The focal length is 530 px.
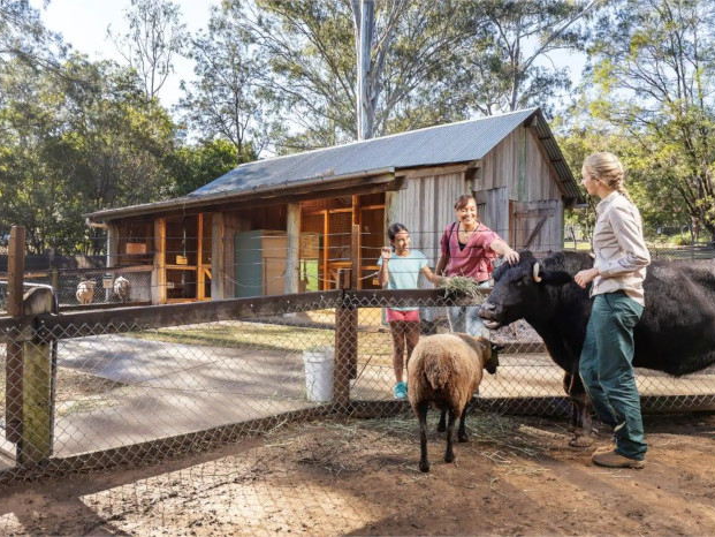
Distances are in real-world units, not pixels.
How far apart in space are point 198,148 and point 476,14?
1775cm

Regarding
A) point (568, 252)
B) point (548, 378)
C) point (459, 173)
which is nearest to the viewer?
point (568, 252)

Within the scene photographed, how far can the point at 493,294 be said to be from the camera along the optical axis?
401cm

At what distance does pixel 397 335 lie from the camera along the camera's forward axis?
191 inches

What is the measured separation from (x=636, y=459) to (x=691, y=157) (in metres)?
20.6

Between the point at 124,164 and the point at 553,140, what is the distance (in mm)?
22213

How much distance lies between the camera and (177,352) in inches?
309

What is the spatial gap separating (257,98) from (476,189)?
2234cm

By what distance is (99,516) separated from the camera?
2766 mm

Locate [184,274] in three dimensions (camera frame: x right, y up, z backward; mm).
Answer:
(-5750, -211, -17355)

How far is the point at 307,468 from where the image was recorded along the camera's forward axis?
3.47 m

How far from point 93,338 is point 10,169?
19907 mm

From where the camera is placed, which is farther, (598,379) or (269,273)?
(269,273)

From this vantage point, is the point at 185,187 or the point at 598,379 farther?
the point at 185,187

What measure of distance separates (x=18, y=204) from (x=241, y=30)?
45.0 feet

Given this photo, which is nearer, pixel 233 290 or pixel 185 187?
pixel 233 290

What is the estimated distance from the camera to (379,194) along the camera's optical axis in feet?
45.2

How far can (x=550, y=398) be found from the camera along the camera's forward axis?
4.76m

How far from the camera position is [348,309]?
4.71 m

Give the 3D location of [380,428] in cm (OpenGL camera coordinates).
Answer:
(19, -130, -431)

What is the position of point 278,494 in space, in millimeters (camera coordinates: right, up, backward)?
(-465, -1320, -3061)

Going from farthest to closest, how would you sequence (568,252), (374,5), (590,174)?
(374,5) > (568,252) > (590,174)

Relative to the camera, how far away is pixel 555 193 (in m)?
14.3
